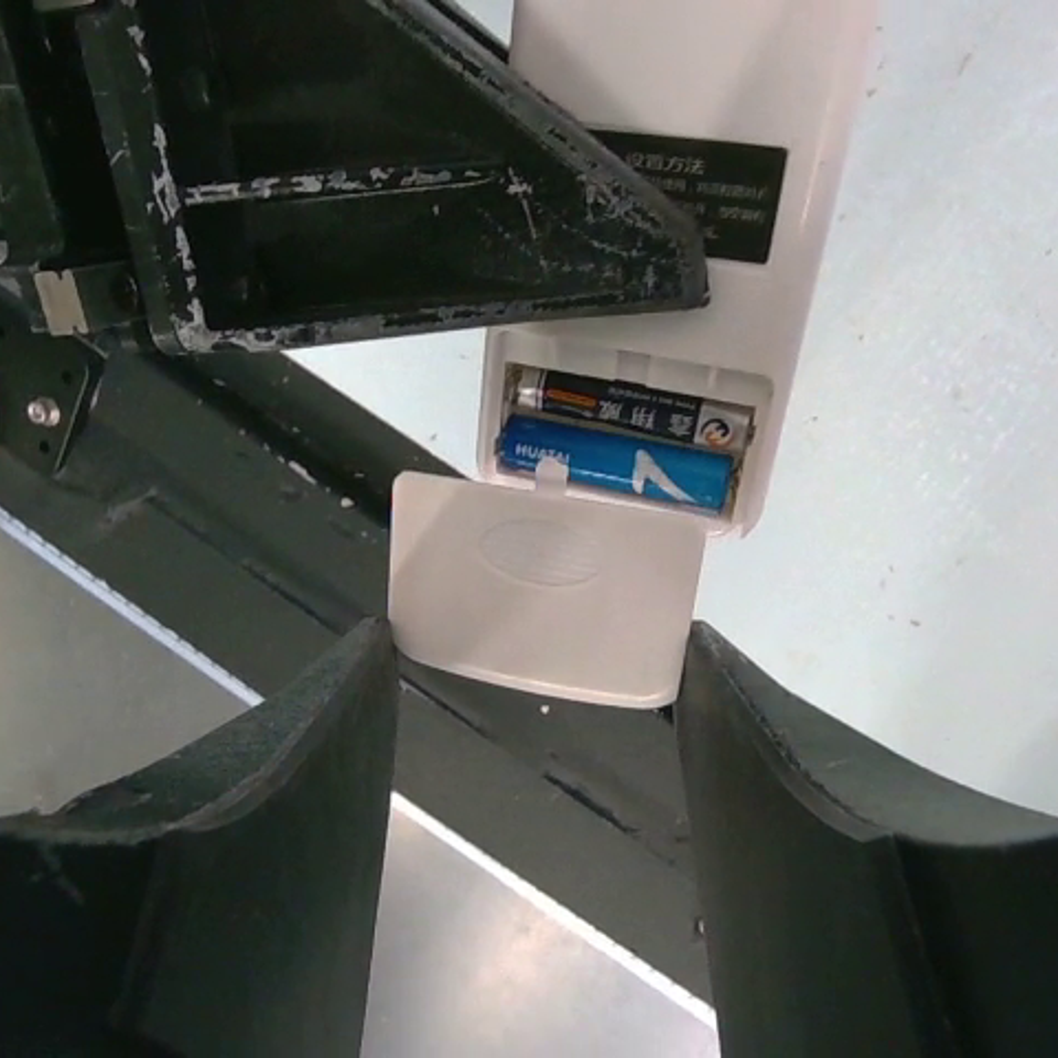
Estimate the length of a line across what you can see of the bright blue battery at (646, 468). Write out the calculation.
Real size ≈ 4.6 cm
Edges: (501, 439), (730, 485)
Size in pixels = √((730 − 501)² + (485 − 439)²) = 234 px
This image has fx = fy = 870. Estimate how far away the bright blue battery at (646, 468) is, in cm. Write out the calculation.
Depth = focal length × real size ÷ size in pixels = 870 × 4.6 ÷ 234 = 17.1 cm
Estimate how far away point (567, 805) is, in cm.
40.5
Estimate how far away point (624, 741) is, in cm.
38.9
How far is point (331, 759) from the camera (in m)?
0.092
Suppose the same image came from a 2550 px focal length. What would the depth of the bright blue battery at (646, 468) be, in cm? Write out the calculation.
Depth = focal length × real size ÷ size in pixels = 2550 × 4.6 ÷ 234 = 50.1 cm
